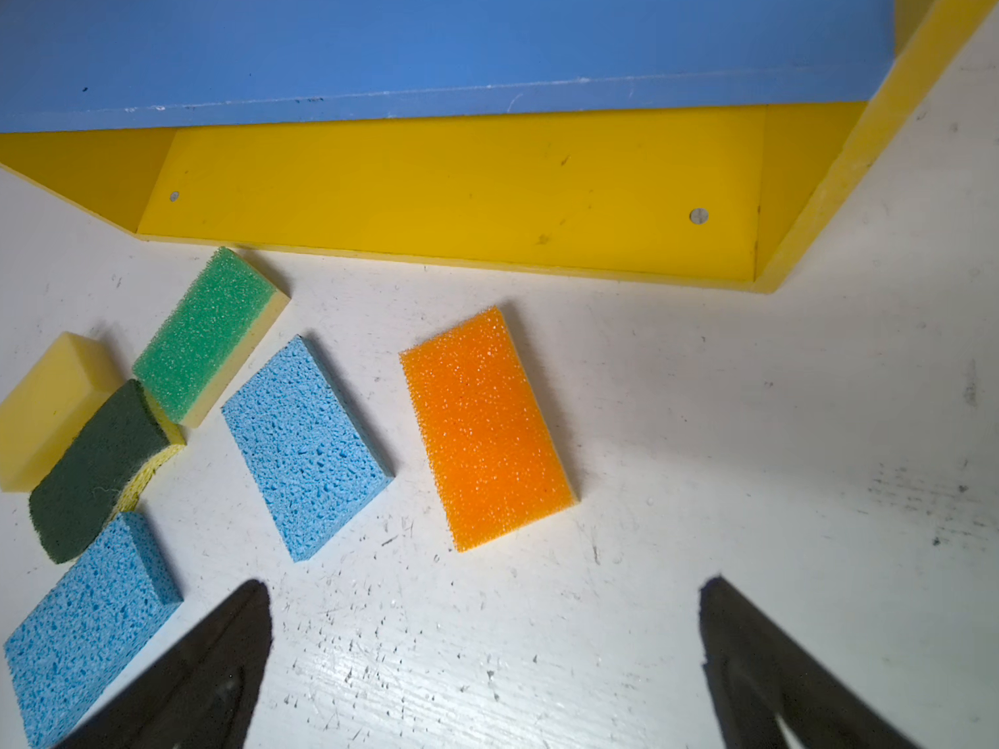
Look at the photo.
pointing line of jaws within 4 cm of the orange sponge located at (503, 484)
No.
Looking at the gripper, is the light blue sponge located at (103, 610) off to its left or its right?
Left.
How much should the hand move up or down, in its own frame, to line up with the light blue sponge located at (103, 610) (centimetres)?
Down 19.1 cm.
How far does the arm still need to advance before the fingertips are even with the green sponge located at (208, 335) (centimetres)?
About 23.5 cm.
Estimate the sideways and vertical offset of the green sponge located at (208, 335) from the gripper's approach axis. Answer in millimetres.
Left 200 mm, down 52 mm.
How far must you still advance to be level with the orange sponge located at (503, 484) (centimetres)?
About 12.1 cm.
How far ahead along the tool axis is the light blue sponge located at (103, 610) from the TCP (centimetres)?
About 13.1 cm.
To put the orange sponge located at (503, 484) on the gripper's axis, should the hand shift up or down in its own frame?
Down.
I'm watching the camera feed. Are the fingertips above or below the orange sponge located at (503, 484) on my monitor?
Below.
